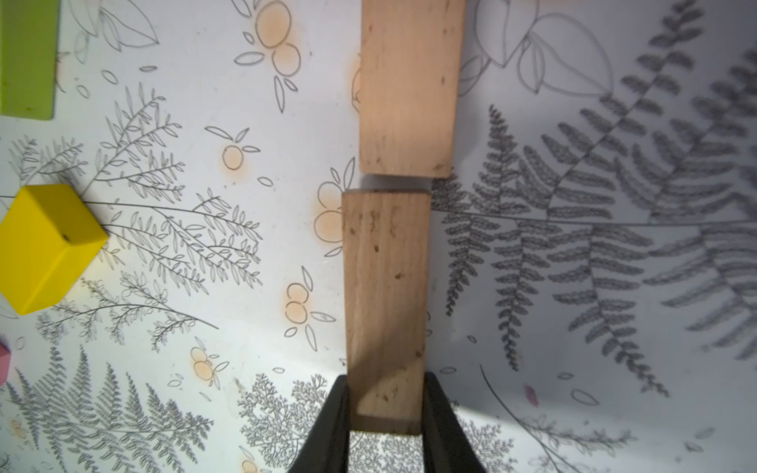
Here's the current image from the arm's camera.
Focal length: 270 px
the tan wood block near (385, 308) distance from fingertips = 1.4 inches.
